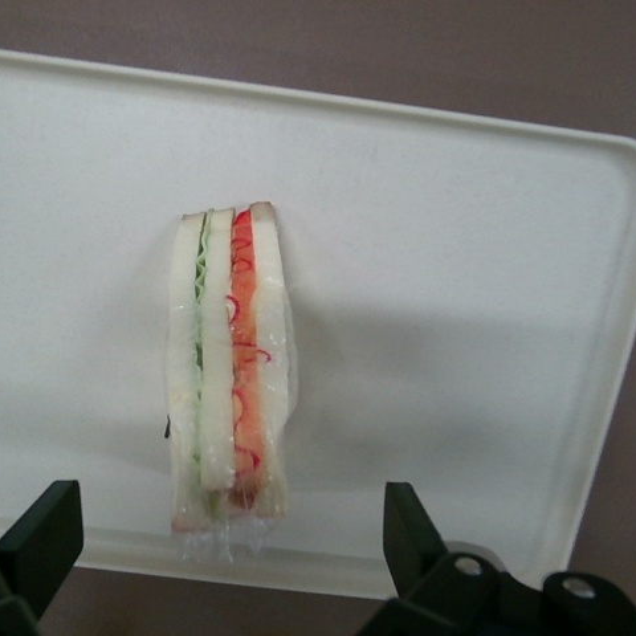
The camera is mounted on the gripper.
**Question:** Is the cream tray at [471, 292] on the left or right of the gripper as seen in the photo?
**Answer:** right

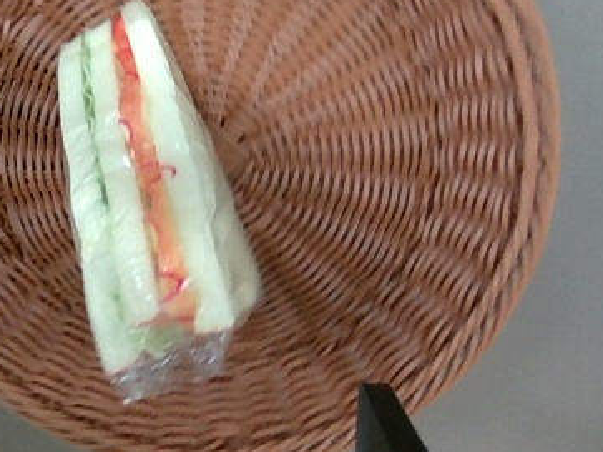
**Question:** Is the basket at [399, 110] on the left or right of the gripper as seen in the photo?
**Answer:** right

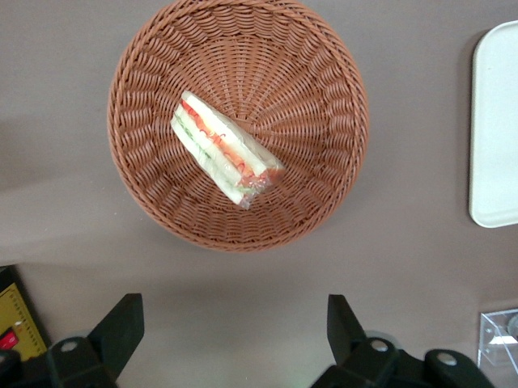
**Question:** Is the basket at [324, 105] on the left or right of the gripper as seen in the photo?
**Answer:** right

